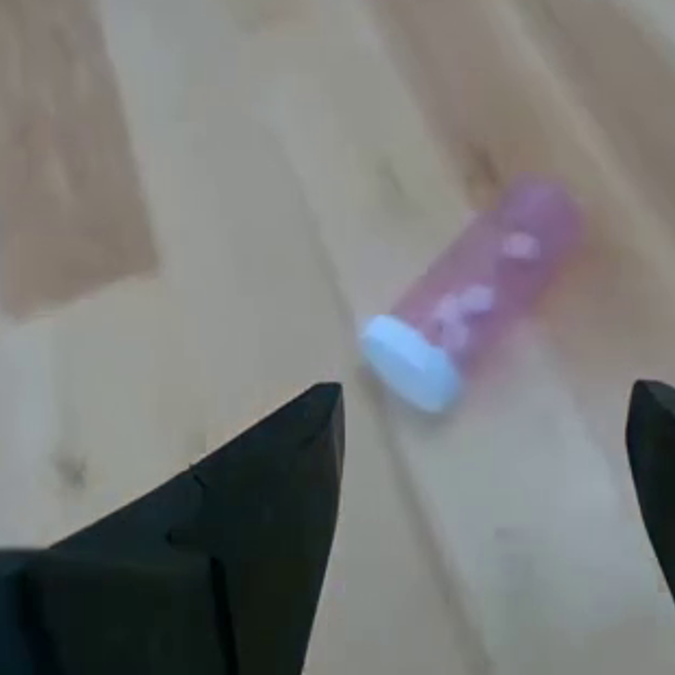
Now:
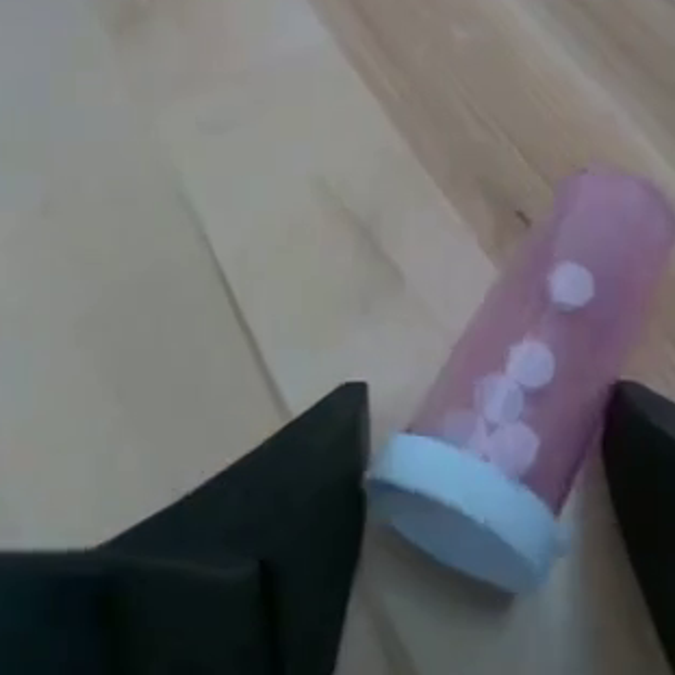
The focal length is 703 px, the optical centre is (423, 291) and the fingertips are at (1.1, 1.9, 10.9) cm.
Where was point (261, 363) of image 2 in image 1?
[319, 245]
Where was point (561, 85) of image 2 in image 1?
[533, 83]
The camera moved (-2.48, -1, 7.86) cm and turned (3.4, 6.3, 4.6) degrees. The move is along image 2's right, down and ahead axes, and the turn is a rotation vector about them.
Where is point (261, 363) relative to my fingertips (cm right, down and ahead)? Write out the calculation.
Match in image 1: (319, 245)
Lens distortion: small
Corrected for the turn = (319, 245) rotated by (-3.4, -6.3, -4.6) degrees = (237, 298)
Parallax in y = 298 − 363 = -65 px
Pixels from centre = 298 − 291 = 7 px
Depth = (focal length × move down − pixels from centre × move ahead) ÷ parallax = (703 × (-1) − 7 × 7.86) ÷ (-65) = (-703 − 55.02) ÷ (-65) = -758.02 ÷ (-65) = 11.7 cm
Right of the camera = (x − centre x) × depth ÷ focal length = (261 − 423) × 11.7 ÷ 703 = -2.7 cm
Down from the camera = (y − centre y) × depth ÷ focal length = (363 − 291) × 11.7 ÷ 703 = 1.2 cm
Offset = (right, down, depth) − fingertips = (-2.7, 1.2, 11.7) − (1.1, 1.9, 10.9) = (-3.8, -0.7, 0.8) cm
Between the fingers? maybe
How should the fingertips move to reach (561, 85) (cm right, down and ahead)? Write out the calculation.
Match in image 1: (533, 83)
Lens distortion: small
Corrected for the turn = (533, 83) rotated by (-3.4, -6.3, -4.6) degrees = (439, 125)
Parallax in x = 439 − 561 = -122 px
Pixels from centre = 439 − 423 = 16 px
Depth = (focal length × move right − pixels from centre × move ahead) ÷ parallax = (703 × (-2.48) − 16 × 7.86) ÷ (-122) = (-1743.44 − 125.76) ÷ (-122) = -1869.2 ÷ (-122) = 15.3 cm
Right of the camera = (x − centre x) × depth ÷ focal length = (561 − 423) × 15.3 ÷ 703 = 3.0 cm
Down from the camera = (y − centre y) × depth ÷ focal length = (85 − 291) × 15.3 ÷ 703 = -4.5 cm
Offset = (right, down, depth) − fingertips = (3.0, -4.5, 15.3) − (1.1, 1.9, 10.9) = (1.9, -6.4, 4.4) cm
Between the fingers? no
